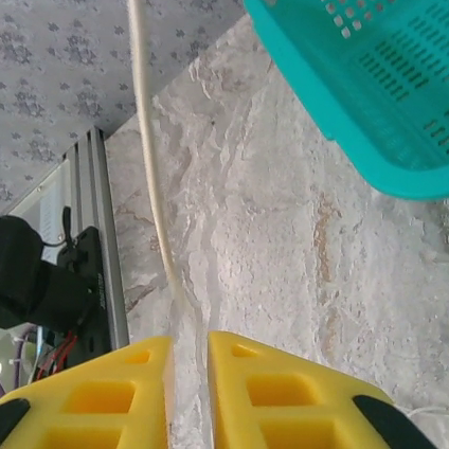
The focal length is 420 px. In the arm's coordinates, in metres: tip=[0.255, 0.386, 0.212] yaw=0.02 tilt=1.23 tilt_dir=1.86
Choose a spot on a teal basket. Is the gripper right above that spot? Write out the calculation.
Teal basket: pixel (394, 39)
Going straight down, the gripper lands: below the image
Error right in the image ≈ 0.090 m
Error up in the image ≈ 0.283 m
Image right, in the arm's axes = (cos(yaw), sin(yaw)) = (cos(0.02), sin(0.02)) = (1.000, 0.020)
Image up, in the arm's axes = (-sin(yaw), cos(yaw)) = (-0.020, 1.000)
Move = error right × image right + error up × image up = 0.090 × (1.000, 0.020) + 0.283 × (-0.020, 1.000) = (0.084, 0.285) m
Target = tip + move = (0.255, 0.386) + (0.084, 0.285) = (0.339, 0.671) m
Distance to move = √(0.084² + 0.285²) = 0.297 m
Lined up (within 0.02 m)? 0.297 ≥ 0.02, so no
